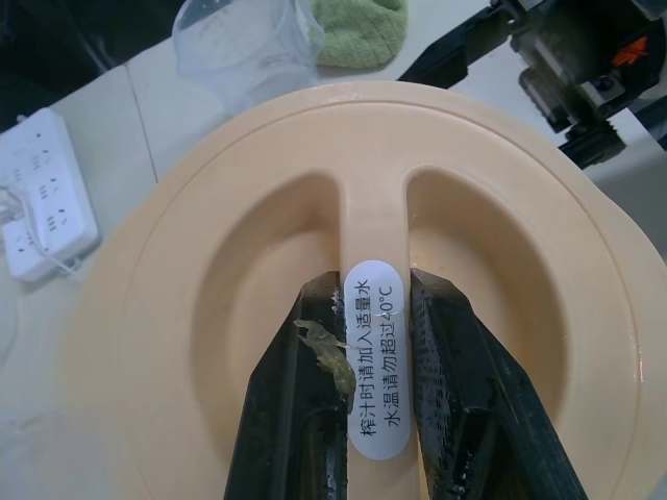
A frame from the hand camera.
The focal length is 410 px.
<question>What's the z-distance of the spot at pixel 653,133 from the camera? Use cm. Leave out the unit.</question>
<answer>28.6</answer>
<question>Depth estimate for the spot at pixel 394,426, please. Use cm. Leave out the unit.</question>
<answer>8.6</answer>
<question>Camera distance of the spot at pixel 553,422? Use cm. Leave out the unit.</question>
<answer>8.8</answer>
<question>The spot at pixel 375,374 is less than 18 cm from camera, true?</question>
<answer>yes</answer>
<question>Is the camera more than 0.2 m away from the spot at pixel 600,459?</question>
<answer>no</answer>
